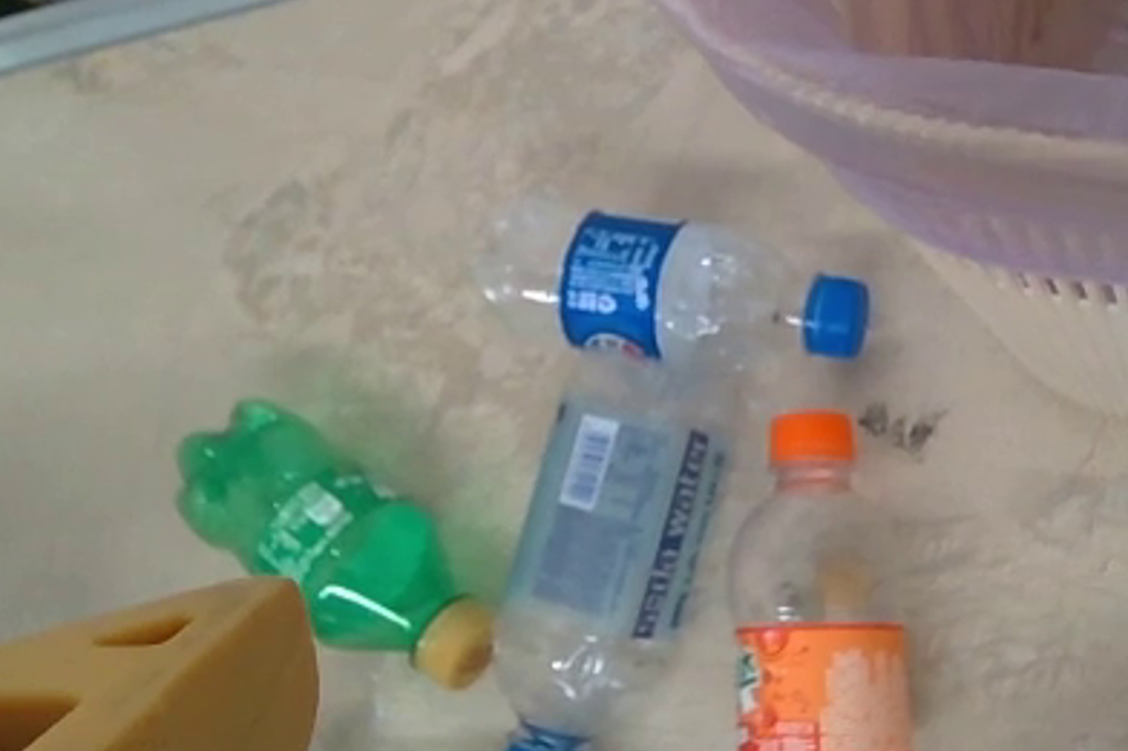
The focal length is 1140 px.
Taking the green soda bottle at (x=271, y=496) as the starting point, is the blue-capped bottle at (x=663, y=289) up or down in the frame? Up
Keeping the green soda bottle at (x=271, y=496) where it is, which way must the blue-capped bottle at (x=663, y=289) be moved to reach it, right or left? Left
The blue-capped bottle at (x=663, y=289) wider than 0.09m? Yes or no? No
